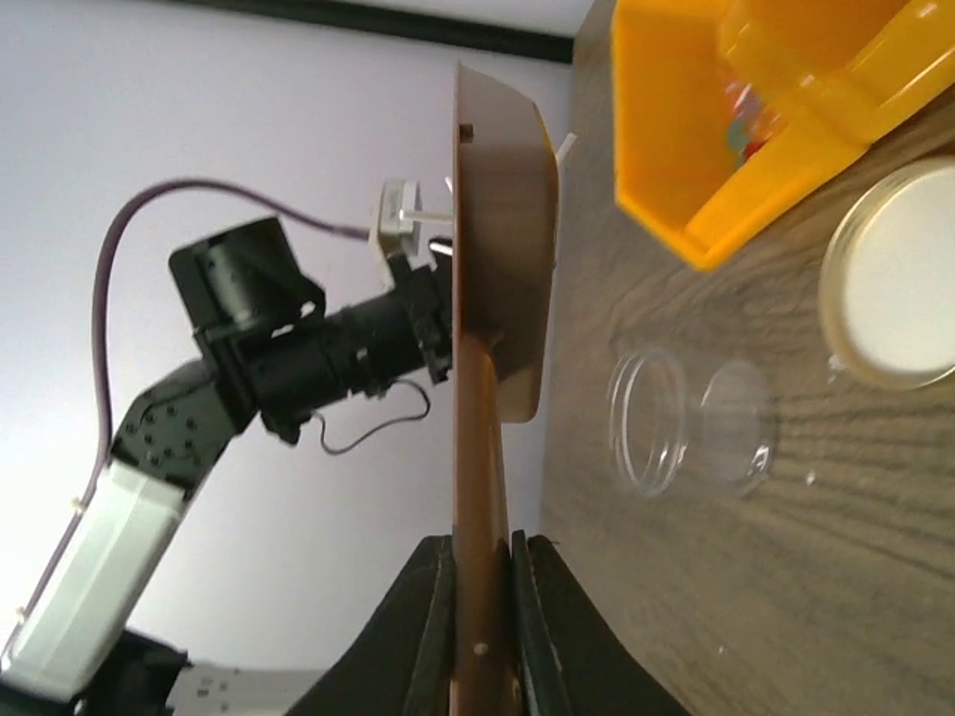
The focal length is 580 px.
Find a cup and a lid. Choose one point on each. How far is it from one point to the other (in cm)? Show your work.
Cup: at (651, 421), depth ≈ 44.5 cm
Lid: at (902, 276), depth ≈ 22.8 cm
Gap across the image ≈ 8.8 cm
Depth gap = 44.5 − 22.8 = 21.7 cm
Total distance = √(gap across the image² + depth gap²) = √(8.8² + 21.7²) = 23.4 cm
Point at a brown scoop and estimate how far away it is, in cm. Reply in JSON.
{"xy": [500, 224], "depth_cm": 12.6}
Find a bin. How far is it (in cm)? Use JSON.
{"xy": [672, 149], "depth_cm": 34.4}
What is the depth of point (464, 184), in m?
0.12
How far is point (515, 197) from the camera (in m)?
0.12
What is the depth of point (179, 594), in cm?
73.8
